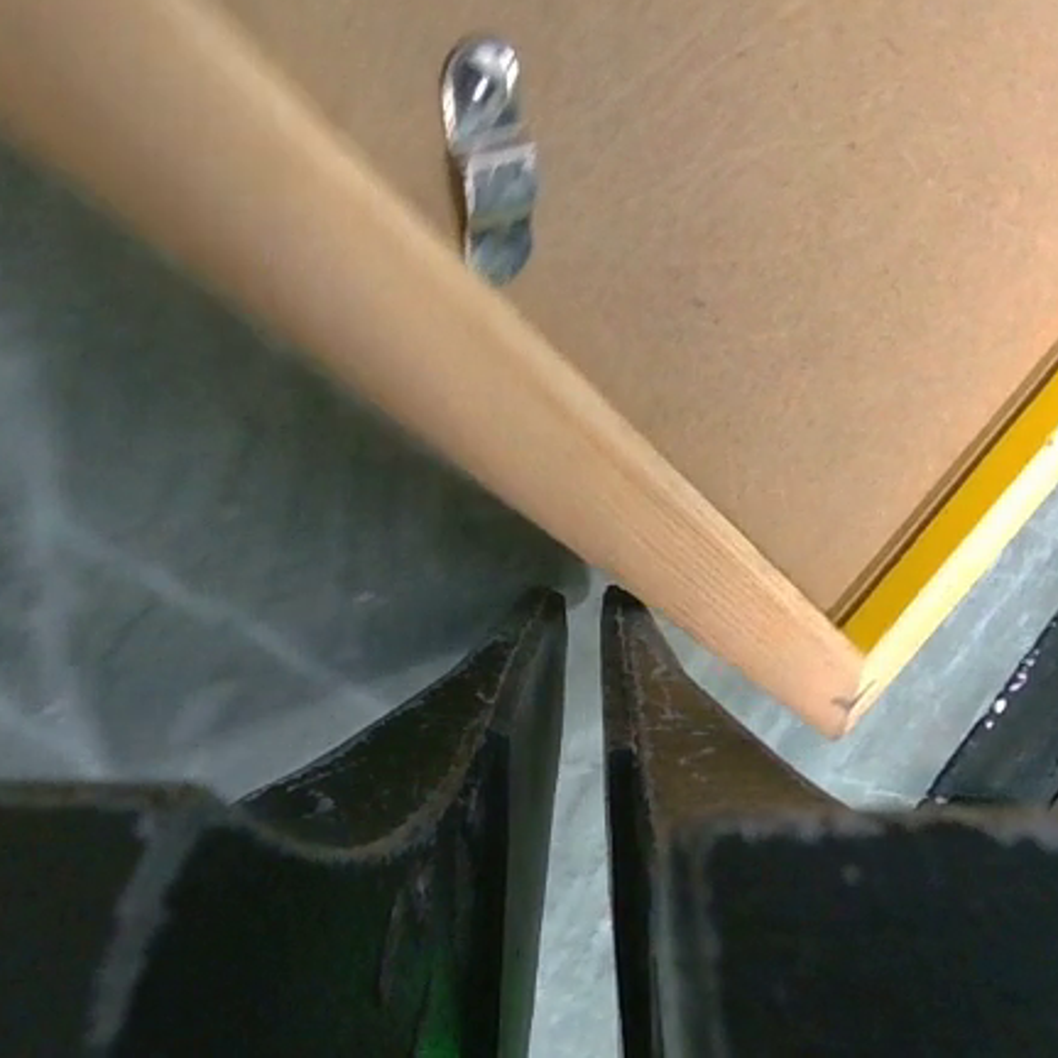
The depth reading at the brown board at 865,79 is 5.2 inches.
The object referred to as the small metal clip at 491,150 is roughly 1.0 inches long.
